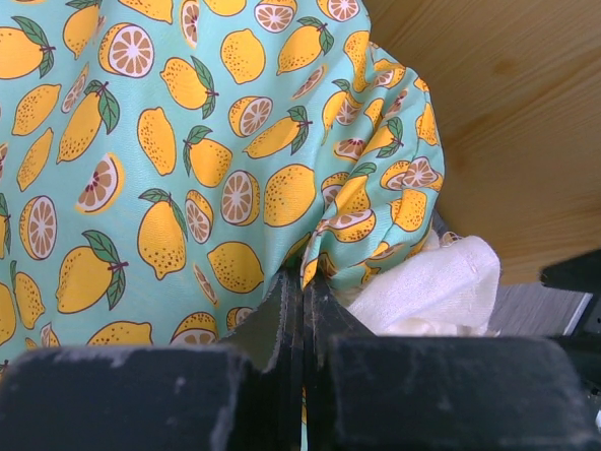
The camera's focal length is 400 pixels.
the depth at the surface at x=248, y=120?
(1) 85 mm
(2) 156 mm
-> (2) 156 mm
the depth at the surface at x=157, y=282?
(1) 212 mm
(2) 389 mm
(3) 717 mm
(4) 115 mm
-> (4) 115 mm
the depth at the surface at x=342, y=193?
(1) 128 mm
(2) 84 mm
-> (1) 128 mm
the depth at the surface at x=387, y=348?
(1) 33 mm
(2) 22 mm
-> (1) 33 mm
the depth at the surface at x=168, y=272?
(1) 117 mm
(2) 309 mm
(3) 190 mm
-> (1) 117 mm
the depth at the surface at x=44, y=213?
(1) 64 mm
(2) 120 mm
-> (2) 120 mm
